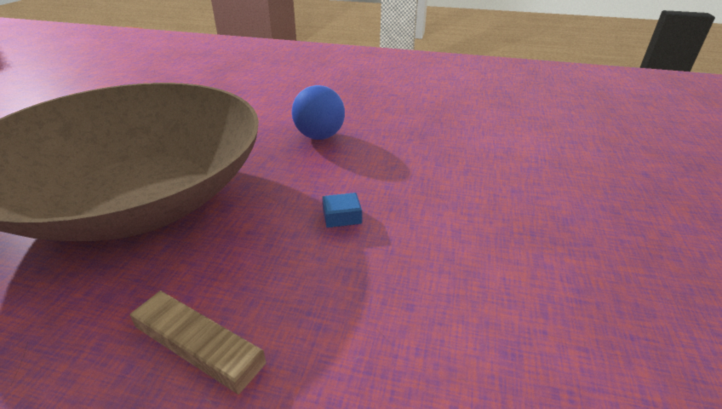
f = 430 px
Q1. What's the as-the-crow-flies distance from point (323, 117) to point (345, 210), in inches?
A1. 3.7

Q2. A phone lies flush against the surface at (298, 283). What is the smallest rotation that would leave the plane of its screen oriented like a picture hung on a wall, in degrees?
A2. 90

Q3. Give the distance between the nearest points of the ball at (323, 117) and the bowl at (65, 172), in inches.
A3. 1.6

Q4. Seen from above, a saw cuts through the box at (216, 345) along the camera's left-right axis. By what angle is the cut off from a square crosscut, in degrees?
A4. 60

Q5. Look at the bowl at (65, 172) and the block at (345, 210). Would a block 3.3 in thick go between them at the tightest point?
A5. no

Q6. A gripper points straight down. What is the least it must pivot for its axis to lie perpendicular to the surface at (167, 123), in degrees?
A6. 44

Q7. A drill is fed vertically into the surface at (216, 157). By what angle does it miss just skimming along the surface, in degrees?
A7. 51

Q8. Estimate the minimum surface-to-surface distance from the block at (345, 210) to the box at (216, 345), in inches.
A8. 3.3

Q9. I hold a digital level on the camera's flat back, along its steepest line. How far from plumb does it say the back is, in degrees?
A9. 36

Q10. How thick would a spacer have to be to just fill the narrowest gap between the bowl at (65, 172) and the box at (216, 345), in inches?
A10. 1.3

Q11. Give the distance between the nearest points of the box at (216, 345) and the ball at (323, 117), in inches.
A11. 6.2

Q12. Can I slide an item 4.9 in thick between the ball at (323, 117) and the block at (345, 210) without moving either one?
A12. no

